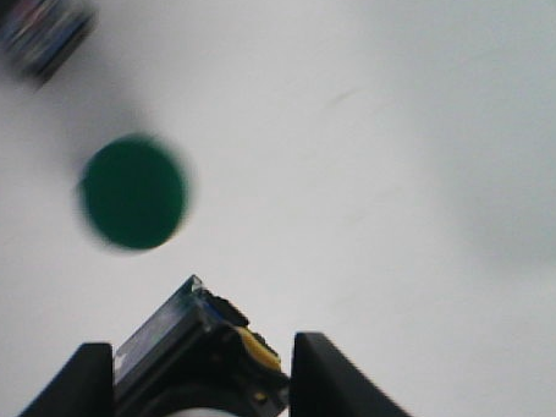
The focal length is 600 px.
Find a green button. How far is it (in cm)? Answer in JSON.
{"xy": [133, 185], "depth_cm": 20.5}
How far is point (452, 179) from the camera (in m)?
0.30
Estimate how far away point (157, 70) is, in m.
0.28
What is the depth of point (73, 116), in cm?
27.3
